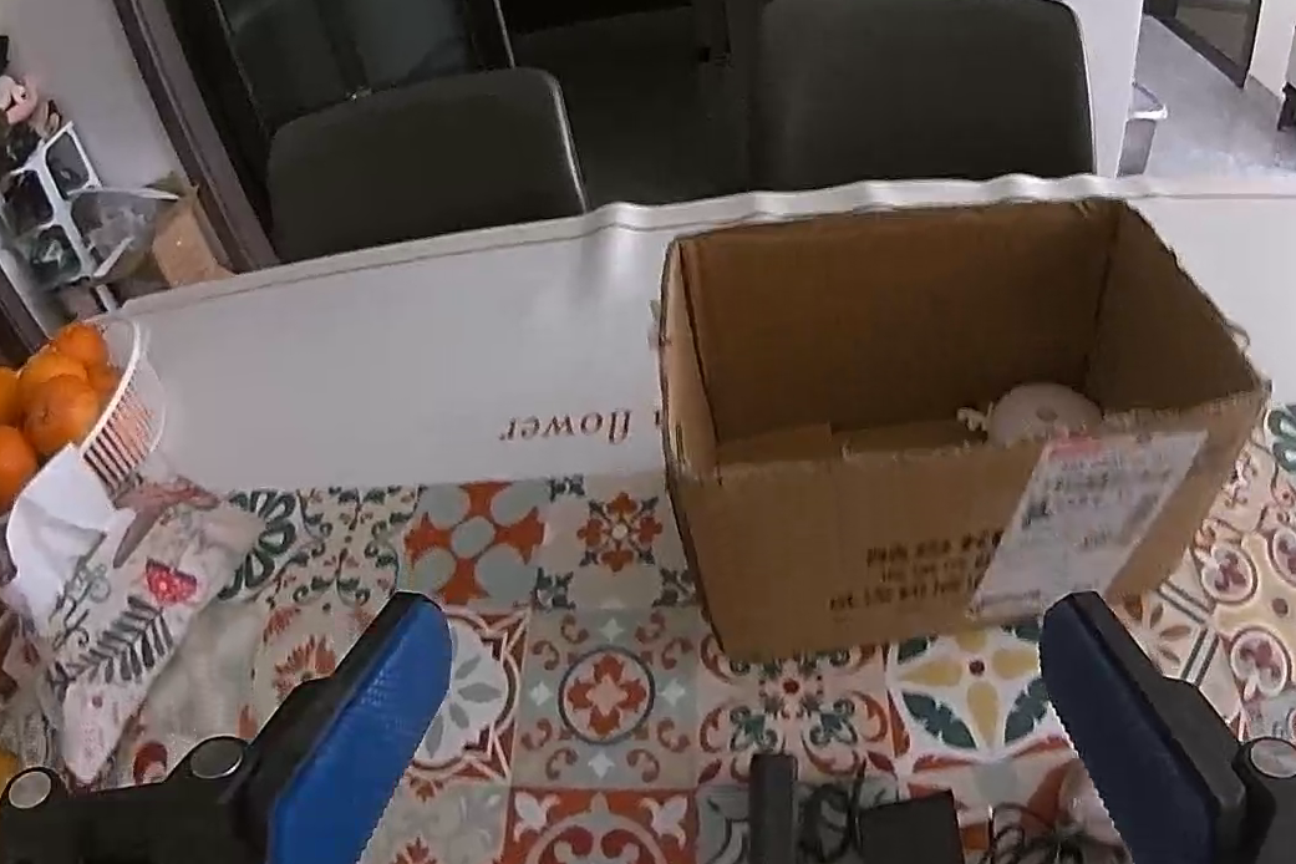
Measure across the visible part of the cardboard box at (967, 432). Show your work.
Real size ≈ 19.8 cm
Edges: (935, 209), (994, 621)
Apparent size = sqrt((994 - 935)^2 + (621 - 209)^2) = 416 px
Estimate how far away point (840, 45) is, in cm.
74.9
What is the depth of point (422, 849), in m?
0.302
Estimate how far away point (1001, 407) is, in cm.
40.9
